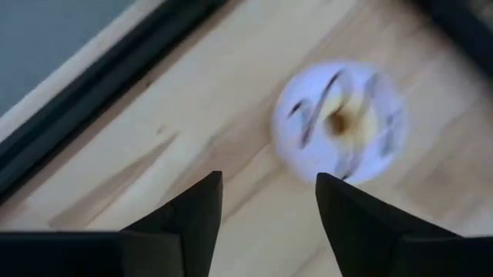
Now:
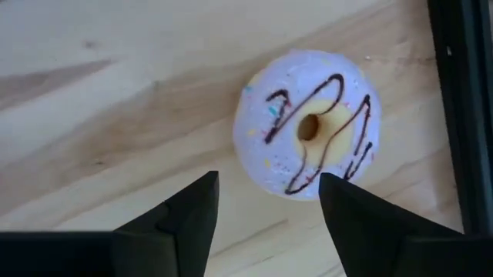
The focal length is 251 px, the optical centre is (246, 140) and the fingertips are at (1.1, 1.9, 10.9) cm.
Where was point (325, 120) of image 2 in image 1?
[344, 113]
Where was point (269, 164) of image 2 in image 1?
[311, 163]
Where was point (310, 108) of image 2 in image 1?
[327, 109]
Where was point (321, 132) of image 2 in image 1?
[347, 125]
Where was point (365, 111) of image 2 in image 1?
[375, 91]
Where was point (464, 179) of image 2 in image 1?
out of view
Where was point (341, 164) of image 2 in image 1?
[374, 142]
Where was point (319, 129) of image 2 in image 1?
[344, 124]
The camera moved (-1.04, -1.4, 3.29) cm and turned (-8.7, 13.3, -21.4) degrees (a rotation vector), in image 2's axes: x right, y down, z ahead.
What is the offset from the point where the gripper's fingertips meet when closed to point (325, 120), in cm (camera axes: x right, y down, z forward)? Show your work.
In image 1: (344, 113)
Lens distortion: small
Corrected for the turn = (344, 113) rotated by (8.7, -13.3, 21.4) degrees = (293, 103)
Shift in x = 293 - 325 = -32 px
Pixels from centre = 293 - 246 = 47 px
Depth = (focal length * move right - pixels from centre * move ahead) / shift = (251 * (-1.04) - 47 * 3.29) / (-32) = (-261.04 - 154.63) / (-32) = -415.67 / (-32) = 13.0 cm
Right of the camera = (x - centre x) * depth / focal length = (325 - 246) * 13.0 / 251 = 4.1 cm
Down from the camera = (y - centre y) * depth / focal length = (120 - 140) * 13.0 / 251 = -1.0 cm
From the fingertips = (right, down, depth) - fingertips = (4.1, -1.0, 13.0) - (1.1, 1.9, 10.9) = (3.0, -2.9, 2.1) cm
Between the fingers? no
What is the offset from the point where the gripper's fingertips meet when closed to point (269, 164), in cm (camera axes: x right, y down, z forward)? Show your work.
In image 1: (311, 163)
Lens distortion: small
Corrected for the turn = (311, 163) rotated by (8.7, -13.3, 21.4) degrees = (247, 136)
Shift in y = 136 - 164 = -28 px
Pixels from centre = 136 - 140 = -4 px
Depth = (focal length * move down - pixels from centre * move ahead) / shift = (251 * (-1.4) - (-4) * 3.29) / (-28) = (-351.4 - (-13.16)) / (-28) = -338.24 / (-28) = 12.1 cm
Right of the camera = (x - centre x) * depth / focal length = (269 - 246) * 12.1 / 251 = 1.1 cm
Down from the camera = (y - centre y) * depth / focal length = (164 - 140) * 12.1 / 251 = 1.2 cm
From the fingertips = (right, down, depth) - fingertips = (1.1, 1.2, 12.1) - (1.1, 1.9, 10.9) = (0.0, -0.7, 1.2) cm
Between the fingers? maybe
